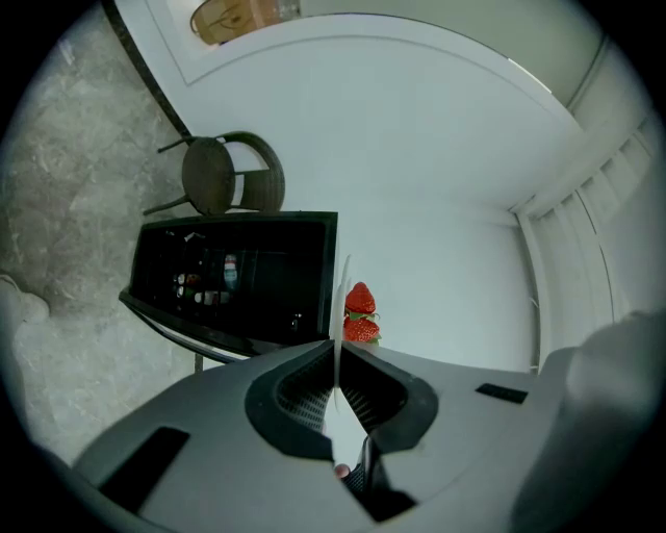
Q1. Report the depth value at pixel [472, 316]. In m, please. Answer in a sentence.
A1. The distance between the lens and pixel [472, 316] is 0.847 m.

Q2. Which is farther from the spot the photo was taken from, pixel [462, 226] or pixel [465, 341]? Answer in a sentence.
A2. Ranking pixel [462, 226] and pixel [465, 341] by depth, the farther comes out as pixel [462, 226].

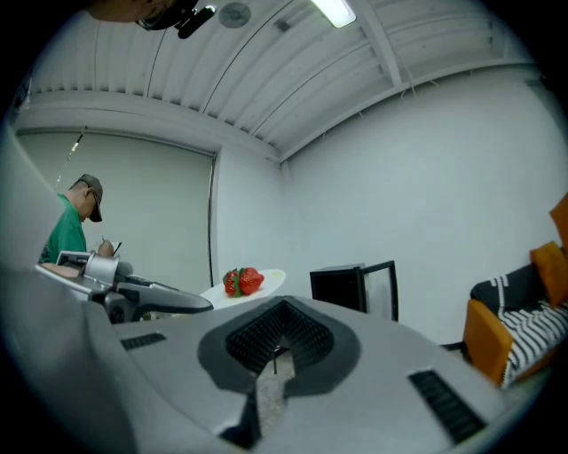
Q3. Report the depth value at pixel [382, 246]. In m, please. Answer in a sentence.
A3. The distance between the lens and pixel [382, 246] is 1.137 m.

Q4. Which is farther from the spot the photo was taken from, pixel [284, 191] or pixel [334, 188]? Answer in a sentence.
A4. Ranking pixel [284, 191] and pixel [334, 188] by depth, the farther comes out as pixel [284, 191].

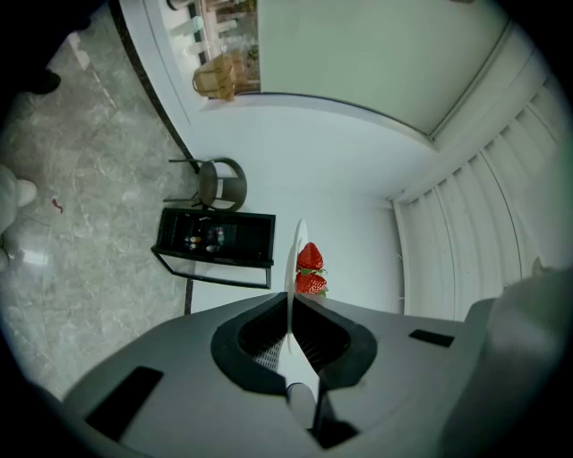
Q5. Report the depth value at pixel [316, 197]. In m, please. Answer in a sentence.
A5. The distance between the lens and pixel [316, 197] is 1.695 m.

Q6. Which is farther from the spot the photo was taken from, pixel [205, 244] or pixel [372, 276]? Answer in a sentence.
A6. Ranking pixel [205, 244] and pixel [372, 276] by depth, the farther comes out as pixel [372, 276].

